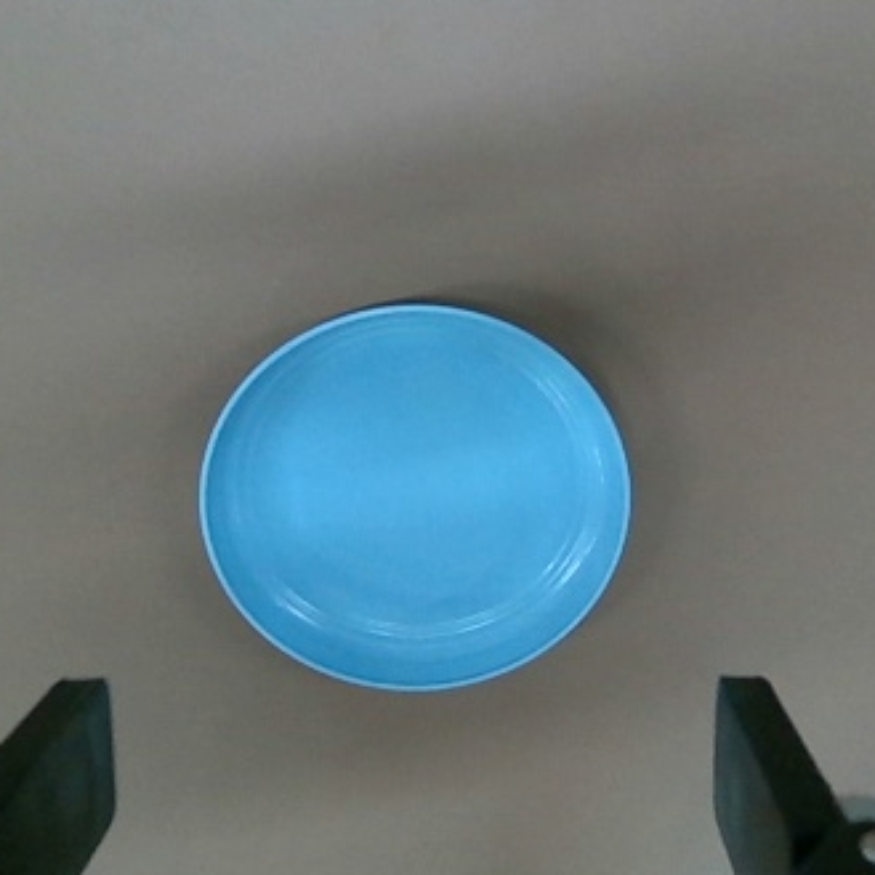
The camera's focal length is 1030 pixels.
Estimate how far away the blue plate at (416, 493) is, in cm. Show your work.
True size ≈ 19.5 cm
Edges: (203, 497), (628, 497)
Apparent size = 628 - 203 = 425 px
Distance from the camera = focal length * true size / apparent size = 1030 * 19.5 / 425 = 47.3 cm
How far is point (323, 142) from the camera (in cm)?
45.0
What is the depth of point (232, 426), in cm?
46.5
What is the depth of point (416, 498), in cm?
49.3
